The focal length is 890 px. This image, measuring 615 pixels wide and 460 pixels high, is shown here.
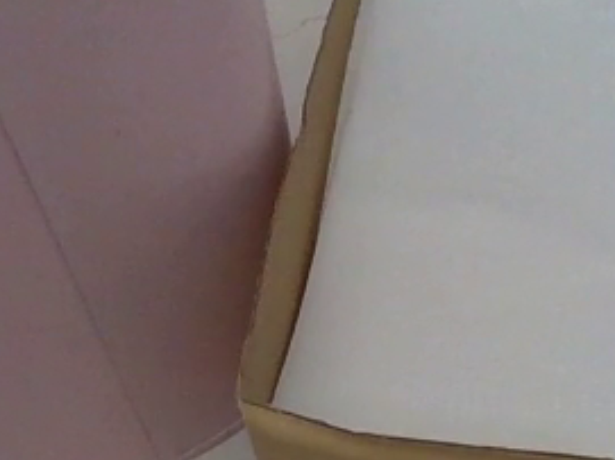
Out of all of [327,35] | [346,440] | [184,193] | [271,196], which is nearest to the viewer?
[346,440]

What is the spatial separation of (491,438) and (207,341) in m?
0.066

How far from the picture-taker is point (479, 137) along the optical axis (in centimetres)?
19.3

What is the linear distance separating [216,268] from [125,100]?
1.67 inches

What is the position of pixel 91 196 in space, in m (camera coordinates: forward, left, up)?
(0.149, 0.035, 0.005)

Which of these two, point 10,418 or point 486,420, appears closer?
point 486,420

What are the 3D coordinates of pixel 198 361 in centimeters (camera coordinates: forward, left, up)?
(18.2, 2.2, -2.7)

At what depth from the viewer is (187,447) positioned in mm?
192

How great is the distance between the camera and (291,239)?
0.558 ft

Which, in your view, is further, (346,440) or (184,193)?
(184,193)

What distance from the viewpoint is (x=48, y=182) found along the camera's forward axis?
0.472ft

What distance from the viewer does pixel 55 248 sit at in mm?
152

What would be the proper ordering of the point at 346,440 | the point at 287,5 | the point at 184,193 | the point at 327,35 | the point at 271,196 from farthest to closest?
1. the point at 287,5
2. the point at 327,35
3. the point at 271,196
4. the point at 184,193
5. the point at 346,440

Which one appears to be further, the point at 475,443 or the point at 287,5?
the point at 287,5

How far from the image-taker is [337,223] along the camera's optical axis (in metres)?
0.181

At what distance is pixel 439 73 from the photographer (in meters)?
0.210

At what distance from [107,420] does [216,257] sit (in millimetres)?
41

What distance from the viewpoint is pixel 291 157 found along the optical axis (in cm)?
17.6

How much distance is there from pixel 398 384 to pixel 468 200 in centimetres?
4.8

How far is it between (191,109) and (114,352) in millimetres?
49

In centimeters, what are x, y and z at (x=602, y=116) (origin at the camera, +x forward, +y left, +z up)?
(19.4, -6.4, 2.4)

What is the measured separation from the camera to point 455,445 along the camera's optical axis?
0.127m

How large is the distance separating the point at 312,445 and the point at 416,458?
1.6 cm
